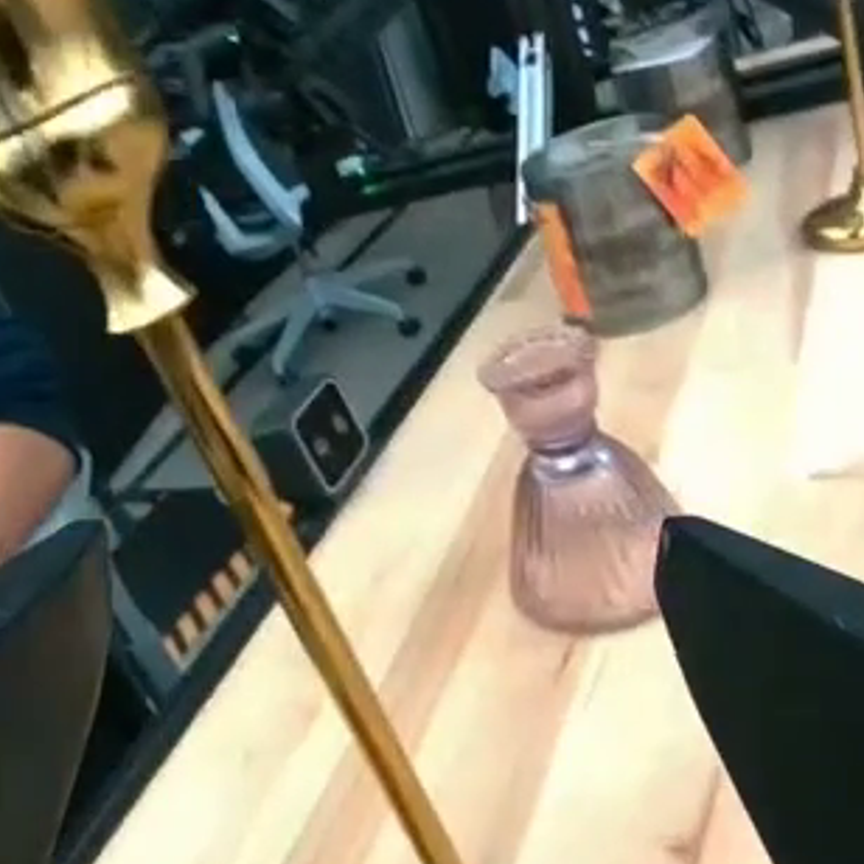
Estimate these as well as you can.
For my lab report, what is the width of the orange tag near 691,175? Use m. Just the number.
0.037
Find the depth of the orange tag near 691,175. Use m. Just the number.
0.431
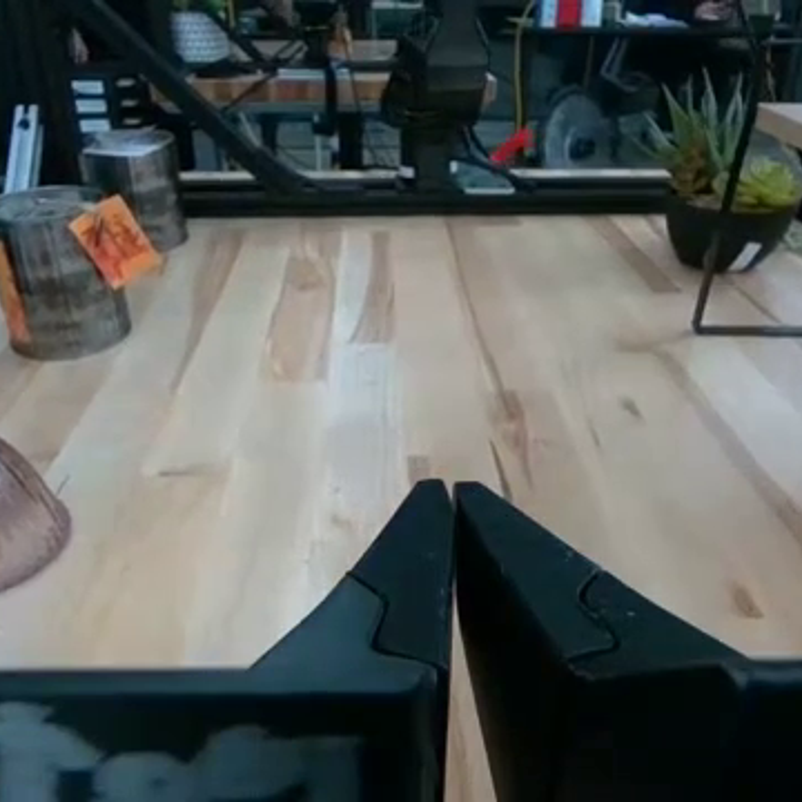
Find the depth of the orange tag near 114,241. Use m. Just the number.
0.444
